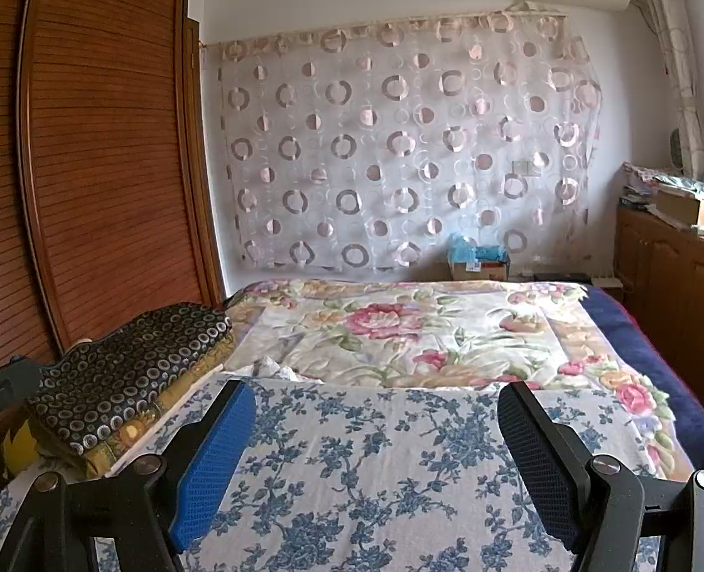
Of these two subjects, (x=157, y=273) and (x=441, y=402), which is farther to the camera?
(x=157, y=273)

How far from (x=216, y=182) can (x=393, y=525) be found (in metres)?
2.334

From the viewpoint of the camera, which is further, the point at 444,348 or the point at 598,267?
the point at 598,267

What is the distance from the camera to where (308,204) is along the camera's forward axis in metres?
2.197

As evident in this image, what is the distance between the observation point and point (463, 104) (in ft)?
6.071

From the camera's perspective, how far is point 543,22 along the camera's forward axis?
5.227ft

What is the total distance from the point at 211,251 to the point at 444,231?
1229 millimetres

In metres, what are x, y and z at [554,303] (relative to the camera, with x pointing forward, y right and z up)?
(1.205, 0.677, -0.060)

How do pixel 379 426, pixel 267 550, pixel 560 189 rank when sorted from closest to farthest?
pixel 267 550, pixel 379 426, pixel 560 189

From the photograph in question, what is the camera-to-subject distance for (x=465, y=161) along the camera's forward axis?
195.2 centimetres

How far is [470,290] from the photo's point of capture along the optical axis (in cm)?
139.2

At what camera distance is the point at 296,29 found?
1.883m

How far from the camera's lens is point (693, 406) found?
1.925ft

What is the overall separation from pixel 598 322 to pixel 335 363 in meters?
0.806

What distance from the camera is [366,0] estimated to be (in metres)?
1.758

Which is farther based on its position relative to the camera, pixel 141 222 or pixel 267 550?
pixel 141 222

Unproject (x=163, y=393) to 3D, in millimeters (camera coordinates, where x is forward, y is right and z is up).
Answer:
(407, -218, -123)

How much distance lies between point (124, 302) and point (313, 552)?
3.281 feet

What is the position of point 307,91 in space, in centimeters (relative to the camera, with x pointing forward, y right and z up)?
(198.5, -25.8, 106.9)

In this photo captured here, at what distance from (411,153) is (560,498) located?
2.084 metres

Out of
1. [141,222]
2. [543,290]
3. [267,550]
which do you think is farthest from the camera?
[543,290]

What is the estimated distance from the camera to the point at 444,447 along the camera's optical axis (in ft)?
1.125

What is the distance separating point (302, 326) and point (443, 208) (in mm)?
1210
